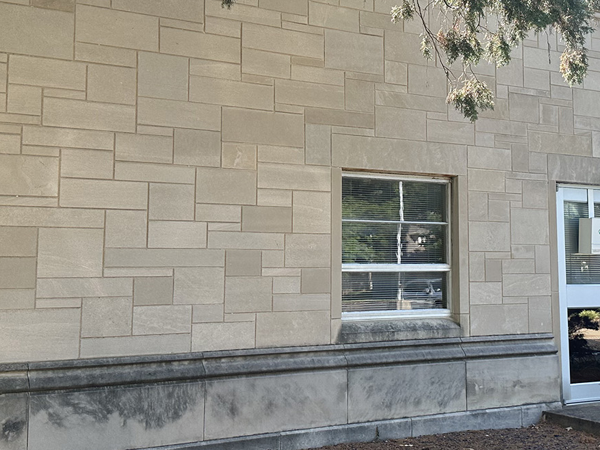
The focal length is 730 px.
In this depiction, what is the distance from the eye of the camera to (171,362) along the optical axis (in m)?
6.32

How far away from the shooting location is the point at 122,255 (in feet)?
20.7

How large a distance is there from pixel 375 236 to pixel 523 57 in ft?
8.86

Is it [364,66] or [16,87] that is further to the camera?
[364,66]

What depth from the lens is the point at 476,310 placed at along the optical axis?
7.43 meters

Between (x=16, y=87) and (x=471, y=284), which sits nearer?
(x=16, y=87)

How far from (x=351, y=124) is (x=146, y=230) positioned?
7.21ft

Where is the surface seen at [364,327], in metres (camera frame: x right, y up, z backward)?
(0.63, -0.99, -7.02)

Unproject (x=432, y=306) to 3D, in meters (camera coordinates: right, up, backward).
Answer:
(1.38, -0.84, -7.50)

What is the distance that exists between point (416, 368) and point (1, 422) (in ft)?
11.8

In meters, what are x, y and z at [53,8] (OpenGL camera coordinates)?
(-1.97, 1.76, -6.36)

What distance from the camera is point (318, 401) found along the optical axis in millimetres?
6679

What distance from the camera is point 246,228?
6679 millimetres

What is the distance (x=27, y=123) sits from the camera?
6.16 m

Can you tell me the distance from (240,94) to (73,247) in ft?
6.42

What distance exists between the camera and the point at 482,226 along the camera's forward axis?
24.8ft

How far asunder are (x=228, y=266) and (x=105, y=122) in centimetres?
157

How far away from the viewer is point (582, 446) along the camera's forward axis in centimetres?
644

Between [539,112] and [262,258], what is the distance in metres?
3.61

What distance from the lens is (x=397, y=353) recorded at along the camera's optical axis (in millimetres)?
6988
